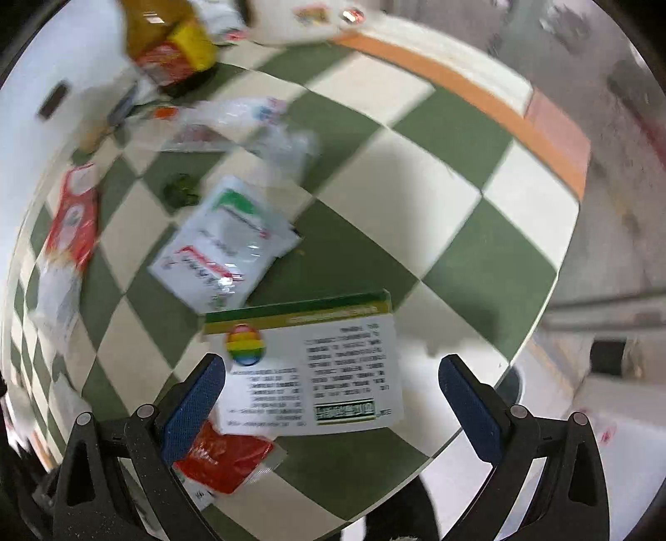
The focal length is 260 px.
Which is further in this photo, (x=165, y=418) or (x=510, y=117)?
(x=510, y=117)

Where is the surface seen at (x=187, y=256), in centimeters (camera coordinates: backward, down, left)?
(-14.5, -1.7, 9.3)

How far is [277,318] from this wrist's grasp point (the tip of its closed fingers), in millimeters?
35

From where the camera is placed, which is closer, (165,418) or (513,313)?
(165,418)

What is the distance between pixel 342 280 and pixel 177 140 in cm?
18.4

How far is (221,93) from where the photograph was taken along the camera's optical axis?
0.17 metres

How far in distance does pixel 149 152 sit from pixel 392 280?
0.23m

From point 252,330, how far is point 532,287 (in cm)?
16.9

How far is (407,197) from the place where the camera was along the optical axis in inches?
5.37

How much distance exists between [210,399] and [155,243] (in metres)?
0.13

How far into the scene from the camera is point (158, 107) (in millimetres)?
176

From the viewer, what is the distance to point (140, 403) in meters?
0.14

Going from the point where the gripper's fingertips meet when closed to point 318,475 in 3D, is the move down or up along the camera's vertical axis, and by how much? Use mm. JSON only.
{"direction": "down", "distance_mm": 79}

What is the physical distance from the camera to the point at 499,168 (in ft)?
0.44

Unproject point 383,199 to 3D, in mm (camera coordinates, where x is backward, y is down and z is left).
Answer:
(-137, -47, -29)

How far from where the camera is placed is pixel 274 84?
0.16m

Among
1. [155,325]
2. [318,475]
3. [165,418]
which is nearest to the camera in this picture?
[165,418]

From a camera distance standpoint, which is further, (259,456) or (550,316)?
(550,316)

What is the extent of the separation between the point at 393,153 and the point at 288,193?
0.227 feet

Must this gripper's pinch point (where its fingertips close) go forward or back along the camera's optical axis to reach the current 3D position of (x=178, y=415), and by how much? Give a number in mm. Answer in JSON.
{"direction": "back", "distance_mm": 67}

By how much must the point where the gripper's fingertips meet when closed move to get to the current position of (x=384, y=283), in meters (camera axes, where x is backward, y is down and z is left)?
(-0.002, -0.036, -0.026)

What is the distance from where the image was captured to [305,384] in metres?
0.12

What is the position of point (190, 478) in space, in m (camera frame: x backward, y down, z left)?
(-0.123, 0.143, 0.104)

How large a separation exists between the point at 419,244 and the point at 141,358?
0.662 ft

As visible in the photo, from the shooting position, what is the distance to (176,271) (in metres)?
0.14

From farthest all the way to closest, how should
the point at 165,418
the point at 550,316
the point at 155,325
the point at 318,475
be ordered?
the point at 550,316 > the point at 155,325 > the point at 318,475 > the point at 165,418

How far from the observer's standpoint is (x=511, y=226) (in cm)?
12.8
